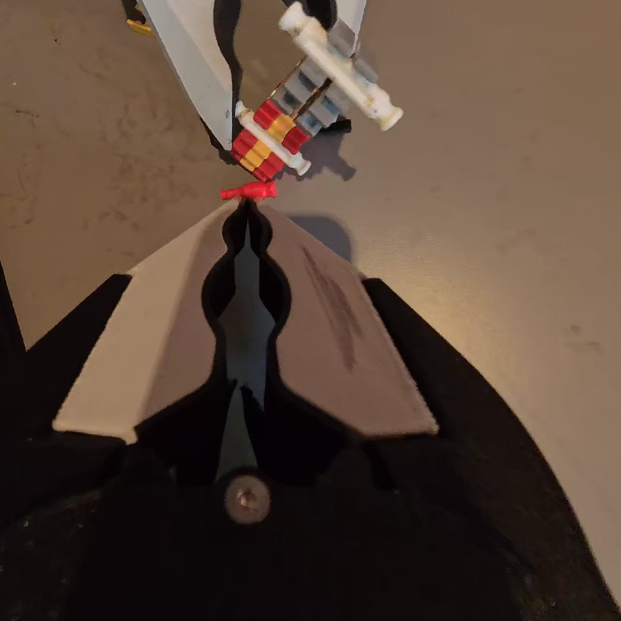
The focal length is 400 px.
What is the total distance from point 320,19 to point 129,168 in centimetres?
9.4

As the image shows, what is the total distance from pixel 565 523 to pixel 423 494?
18 millimetres

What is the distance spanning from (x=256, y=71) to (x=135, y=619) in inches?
6.52

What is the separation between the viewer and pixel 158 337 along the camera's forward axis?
0.08 meters

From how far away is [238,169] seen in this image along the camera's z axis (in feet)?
0.49

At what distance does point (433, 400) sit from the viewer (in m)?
0.08

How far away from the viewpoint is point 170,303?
0.279 ft

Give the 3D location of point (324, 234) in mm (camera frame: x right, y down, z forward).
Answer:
(3, -29, 149)

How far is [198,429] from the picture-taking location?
2.87 inches

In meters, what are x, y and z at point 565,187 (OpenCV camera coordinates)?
(0.083, -0.043, 0.143)

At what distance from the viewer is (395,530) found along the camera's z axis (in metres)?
0.06

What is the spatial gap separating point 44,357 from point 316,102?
9.2cm

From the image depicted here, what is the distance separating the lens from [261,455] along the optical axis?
15.1cm

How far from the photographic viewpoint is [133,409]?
66 mm

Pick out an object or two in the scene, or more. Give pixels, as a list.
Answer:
- short red rod (249,192)
